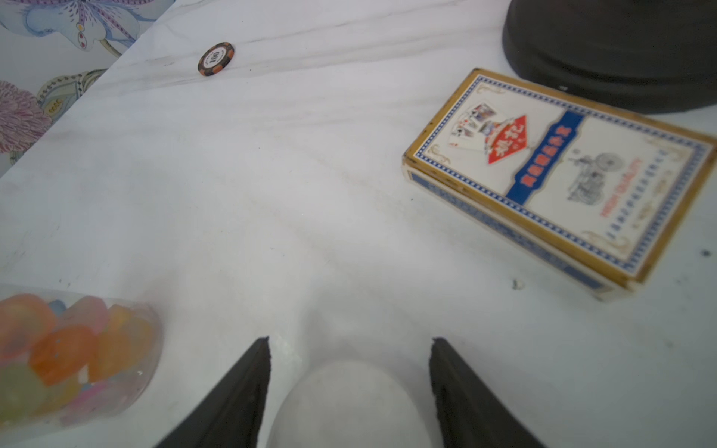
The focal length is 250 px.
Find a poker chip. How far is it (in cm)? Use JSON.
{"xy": [216, 58], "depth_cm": 24.8}
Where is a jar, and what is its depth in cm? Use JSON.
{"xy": [77, 349], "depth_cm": 10.9}
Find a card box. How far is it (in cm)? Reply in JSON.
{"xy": [562, 183], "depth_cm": 9.3}
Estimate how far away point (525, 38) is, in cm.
12.9
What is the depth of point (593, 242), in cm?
8.4
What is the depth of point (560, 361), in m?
0.087
